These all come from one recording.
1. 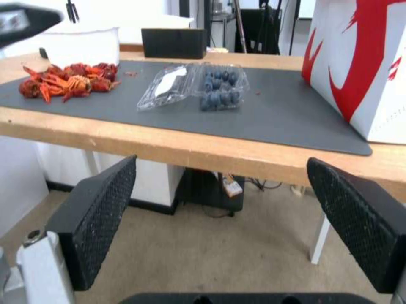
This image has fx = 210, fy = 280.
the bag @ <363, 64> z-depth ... 29 centimeters
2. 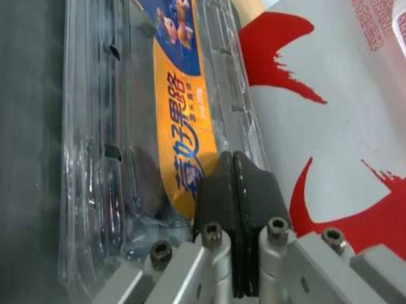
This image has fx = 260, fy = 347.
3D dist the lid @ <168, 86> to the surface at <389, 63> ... 22 centimeters
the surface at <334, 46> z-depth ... 28 centimeters
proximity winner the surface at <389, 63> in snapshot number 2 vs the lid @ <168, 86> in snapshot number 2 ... the lid @ <168, 86> in snapshot number 2
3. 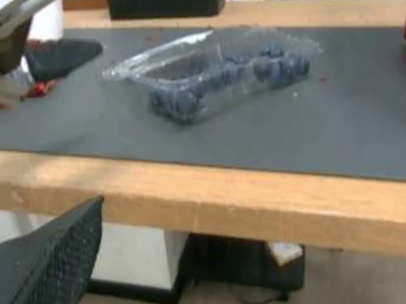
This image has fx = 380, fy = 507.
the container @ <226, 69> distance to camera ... 38 centimeters
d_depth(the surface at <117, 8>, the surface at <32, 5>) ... 58 centimeters
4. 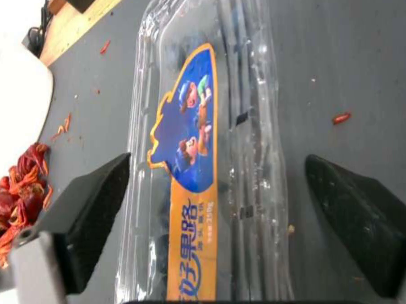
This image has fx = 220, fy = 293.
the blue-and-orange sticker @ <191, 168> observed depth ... 12 centimeters
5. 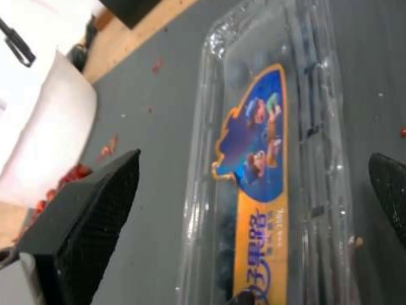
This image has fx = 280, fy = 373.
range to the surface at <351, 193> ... 15 centimeters
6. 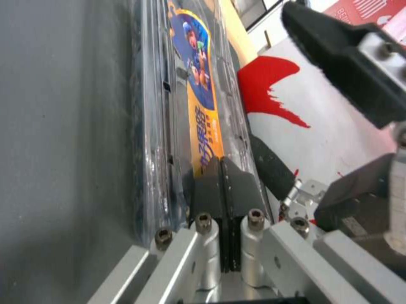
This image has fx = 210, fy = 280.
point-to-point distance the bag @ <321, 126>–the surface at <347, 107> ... 3 centimeters
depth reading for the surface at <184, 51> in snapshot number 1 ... 75 centimeters
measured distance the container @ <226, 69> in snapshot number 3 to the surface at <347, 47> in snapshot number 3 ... 24 centimeters
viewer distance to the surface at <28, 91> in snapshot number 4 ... 36 centimeters
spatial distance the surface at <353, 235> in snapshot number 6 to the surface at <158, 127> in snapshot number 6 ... 13 centimeters
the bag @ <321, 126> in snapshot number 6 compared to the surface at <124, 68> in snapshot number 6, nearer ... the surface at <124, 68> in snapshot number 6
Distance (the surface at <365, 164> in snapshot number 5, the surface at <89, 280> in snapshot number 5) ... 14 centimeters
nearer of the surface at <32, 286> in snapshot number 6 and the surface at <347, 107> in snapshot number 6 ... the surface at <32, 286> in snapshot number 6
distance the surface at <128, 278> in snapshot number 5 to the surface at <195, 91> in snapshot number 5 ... 16 centimeters
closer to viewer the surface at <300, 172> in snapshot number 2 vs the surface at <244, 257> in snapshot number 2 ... the surface at <244, 257> in snapshot number 2
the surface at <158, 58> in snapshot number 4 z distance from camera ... 23 centimeters
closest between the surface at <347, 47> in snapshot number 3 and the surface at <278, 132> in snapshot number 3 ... the surface at <278, 132> in snapshot number 3
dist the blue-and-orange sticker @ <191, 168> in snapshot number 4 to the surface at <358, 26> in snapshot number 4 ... 11 centimeters
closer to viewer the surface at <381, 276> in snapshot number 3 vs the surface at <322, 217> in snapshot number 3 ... the surface at <322, 217> in snapshot number 3
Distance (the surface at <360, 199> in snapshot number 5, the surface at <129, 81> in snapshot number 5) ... 38 centimeters
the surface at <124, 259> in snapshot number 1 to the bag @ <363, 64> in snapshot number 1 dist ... 115 centimeters
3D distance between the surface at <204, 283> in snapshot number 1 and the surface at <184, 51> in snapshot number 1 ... 79 centimeters
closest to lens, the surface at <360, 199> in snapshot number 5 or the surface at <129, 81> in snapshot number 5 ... the surface at <360, 199> in snapshot number 5
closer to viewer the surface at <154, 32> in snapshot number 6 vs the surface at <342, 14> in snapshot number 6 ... the surface at <154, 32> in snapshot number 6
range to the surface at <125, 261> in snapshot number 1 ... 107 centimeters
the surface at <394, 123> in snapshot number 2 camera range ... 23 centimeters
